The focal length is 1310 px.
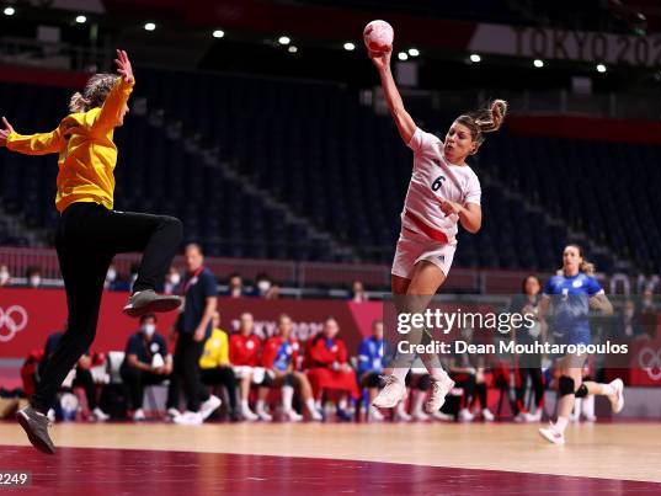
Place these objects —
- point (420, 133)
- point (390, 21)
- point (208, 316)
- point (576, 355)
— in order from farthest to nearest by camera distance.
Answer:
1. point (390, 21)
2. point (208, 316)
3. point (576, 355)
4. point (420, 133)

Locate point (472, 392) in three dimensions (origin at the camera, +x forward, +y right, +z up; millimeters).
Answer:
(19683, 2131, -2168)

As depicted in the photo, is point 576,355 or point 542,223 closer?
point 576,355

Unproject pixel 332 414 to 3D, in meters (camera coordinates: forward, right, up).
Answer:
(21.03, 0.04, -2.68)

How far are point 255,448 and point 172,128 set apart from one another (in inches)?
823

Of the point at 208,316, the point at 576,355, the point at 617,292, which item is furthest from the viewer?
the point at 617,292

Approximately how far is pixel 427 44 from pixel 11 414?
1753 centimetres

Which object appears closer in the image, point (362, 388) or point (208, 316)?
point (208, 316)

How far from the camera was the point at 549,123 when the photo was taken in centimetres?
3535

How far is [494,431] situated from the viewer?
15.3 meters

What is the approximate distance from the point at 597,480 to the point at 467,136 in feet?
7.65

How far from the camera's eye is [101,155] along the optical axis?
7758mm

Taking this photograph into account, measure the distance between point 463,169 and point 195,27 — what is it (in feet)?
71.1

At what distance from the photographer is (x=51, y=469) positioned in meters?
7.74

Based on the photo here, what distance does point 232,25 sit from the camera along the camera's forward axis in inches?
1159

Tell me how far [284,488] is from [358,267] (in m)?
17.9

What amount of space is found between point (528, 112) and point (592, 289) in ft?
72.3

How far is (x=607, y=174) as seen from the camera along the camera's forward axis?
33993mm

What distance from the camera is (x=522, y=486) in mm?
7032

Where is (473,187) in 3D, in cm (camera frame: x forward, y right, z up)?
(836, 91, 39)

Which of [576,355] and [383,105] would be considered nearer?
[576,355]

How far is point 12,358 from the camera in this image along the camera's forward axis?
18869 millimetres

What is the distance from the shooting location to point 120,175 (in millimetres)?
27263
